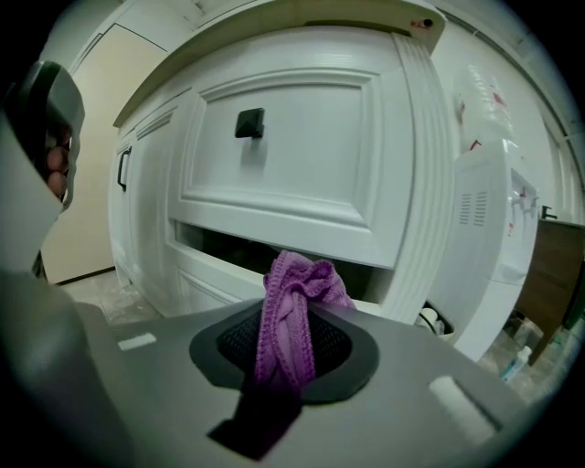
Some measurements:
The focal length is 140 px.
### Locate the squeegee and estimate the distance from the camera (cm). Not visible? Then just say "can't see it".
can't see it

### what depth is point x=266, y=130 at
12.3 centimetres.

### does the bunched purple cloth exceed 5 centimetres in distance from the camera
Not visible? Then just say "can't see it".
Yes.

